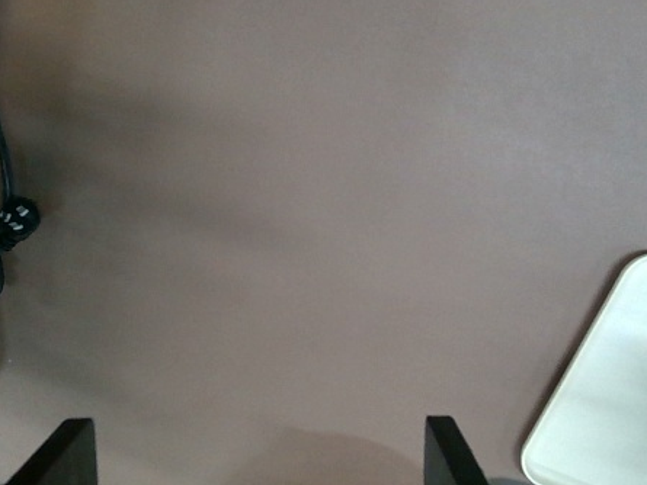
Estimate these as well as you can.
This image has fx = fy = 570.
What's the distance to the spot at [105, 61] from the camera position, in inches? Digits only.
19.6

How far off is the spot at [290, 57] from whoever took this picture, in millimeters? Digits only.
489

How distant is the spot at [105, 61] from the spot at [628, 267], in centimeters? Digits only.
50.4

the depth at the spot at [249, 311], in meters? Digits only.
0.545

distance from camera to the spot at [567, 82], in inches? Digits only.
18.9

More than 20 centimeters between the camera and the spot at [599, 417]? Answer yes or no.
Yes.

